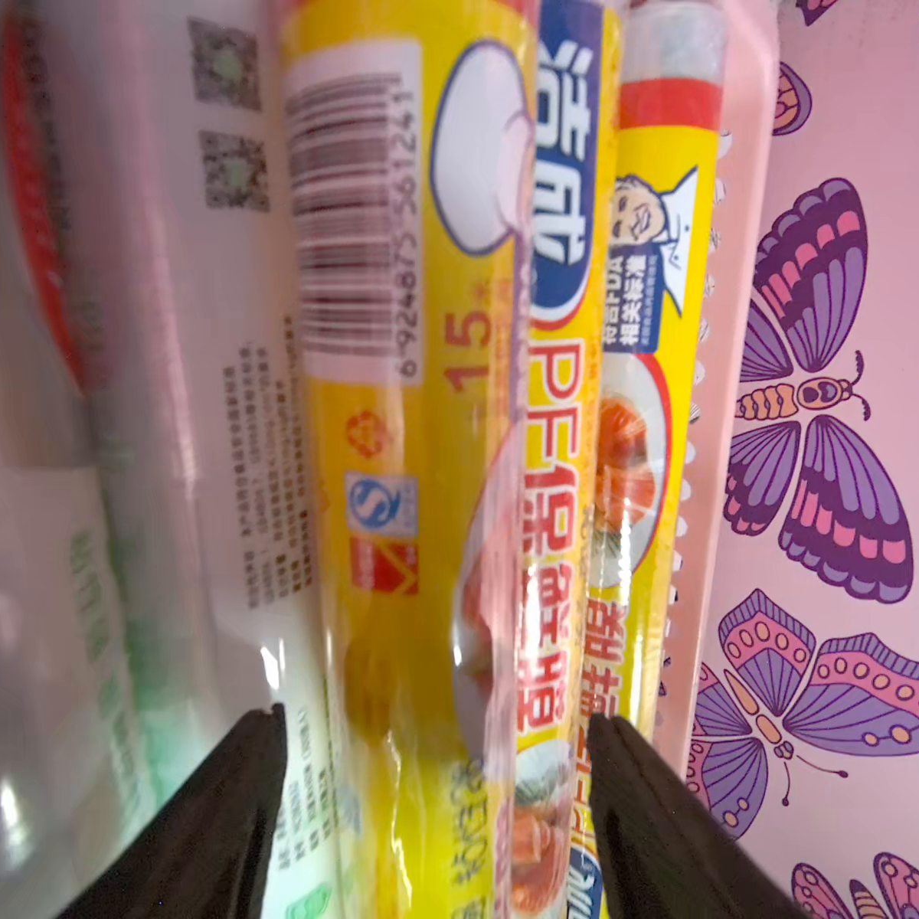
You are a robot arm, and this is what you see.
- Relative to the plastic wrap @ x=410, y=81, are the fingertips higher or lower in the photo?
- Lower.
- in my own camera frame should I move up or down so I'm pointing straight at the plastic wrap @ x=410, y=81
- Up.
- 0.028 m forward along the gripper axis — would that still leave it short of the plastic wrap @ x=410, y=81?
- No.
